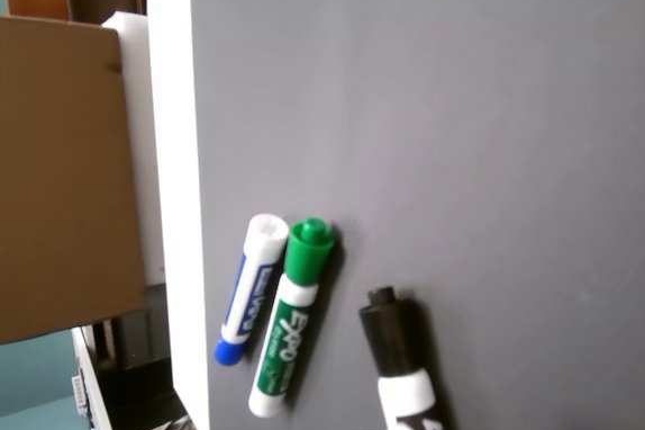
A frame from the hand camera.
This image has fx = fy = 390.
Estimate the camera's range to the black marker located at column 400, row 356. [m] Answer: 0.118 meters.
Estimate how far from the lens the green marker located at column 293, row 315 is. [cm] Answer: 16.9 centimeters.
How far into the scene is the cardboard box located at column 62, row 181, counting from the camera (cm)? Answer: 54.4 centimeters.
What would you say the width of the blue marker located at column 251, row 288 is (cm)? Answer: 1.7 centimeters.
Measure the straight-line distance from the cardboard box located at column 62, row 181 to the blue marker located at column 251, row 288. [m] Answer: 0.506 meters.
